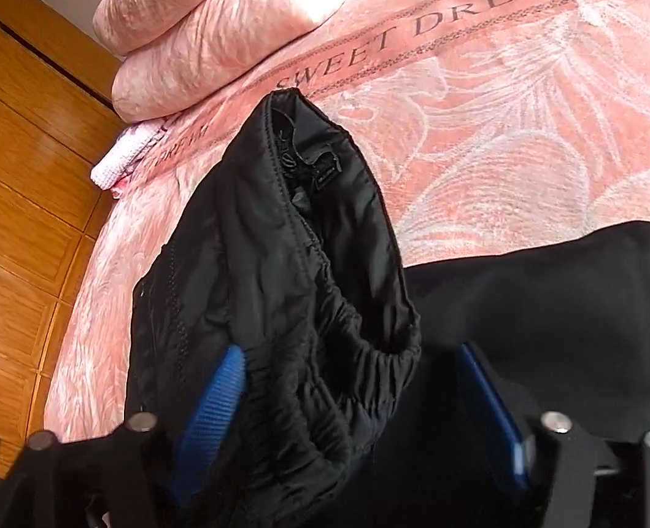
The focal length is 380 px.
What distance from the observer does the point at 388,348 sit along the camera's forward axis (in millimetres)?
117

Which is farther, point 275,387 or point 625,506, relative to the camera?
point 275,387

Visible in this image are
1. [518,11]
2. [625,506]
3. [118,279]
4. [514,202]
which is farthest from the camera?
[118,279]

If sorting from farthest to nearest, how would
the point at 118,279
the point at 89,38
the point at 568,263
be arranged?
the point at 89,38, the point at 118,279, the point at 568,263

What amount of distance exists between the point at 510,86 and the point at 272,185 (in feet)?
0.612

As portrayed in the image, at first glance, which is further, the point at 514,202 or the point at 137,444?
the point at 514,202

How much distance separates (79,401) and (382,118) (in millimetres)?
615

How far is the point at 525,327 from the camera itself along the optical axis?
0.099 m

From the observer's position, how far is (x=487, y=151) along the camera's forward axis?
0.679ft

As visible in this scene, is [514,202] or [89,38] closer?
[514,202]

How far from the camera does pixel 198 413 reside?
8.0 centimetres

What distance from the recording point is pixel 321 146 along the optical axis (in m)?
0.157

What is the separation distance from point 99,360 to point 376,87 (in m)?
0.529

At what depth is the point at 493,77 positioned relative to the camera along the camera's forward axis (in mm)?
227

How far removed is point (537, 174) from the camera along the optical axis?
17.8 cm

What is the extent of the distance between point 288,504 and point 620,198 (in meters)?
0.192

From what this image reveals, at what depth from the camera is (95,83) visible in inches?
72.43

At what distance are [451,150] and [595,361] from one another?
176 mm

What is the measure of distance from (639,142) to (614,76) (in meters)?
0.058

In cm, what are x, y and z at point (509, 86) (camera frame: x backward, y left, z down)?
(-21.4, -12.5, -12.1)

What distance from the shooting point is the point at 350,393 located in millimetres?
112

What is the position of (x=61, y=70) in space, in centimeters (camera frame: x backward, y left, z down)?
(-164.8, 163.6, -114.8)

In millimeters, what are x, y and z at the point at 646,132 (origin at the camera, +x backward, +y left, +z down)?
(-137, -171, -70)
